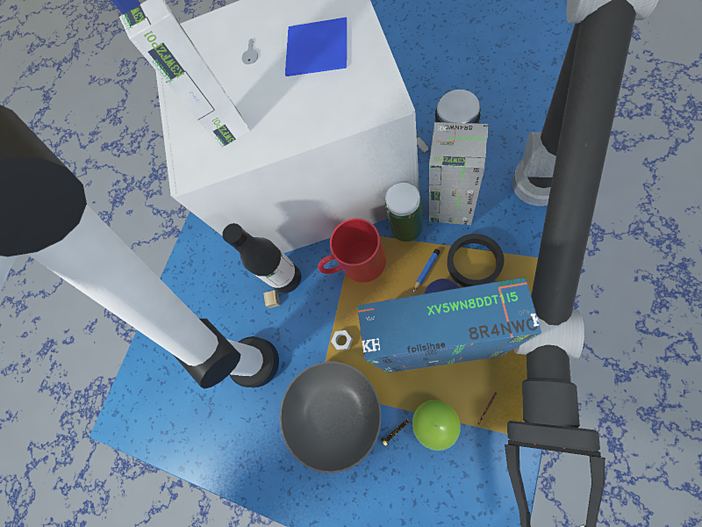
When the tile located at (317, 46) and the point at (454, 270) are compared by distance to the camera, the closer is the tile located at (317, 46).
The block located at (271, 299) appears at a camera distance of 75 centimetres.
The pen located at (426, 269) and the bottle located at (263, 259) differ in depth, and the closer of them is the bottle.
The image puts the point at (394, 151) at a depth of 58 centimetres.
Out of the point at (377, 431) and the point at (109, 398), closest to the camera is the point at (377, 431).
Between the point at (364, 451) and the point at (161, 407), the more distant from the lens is the point at (161, 407).
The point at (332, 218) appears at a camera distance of 72 centimetres.
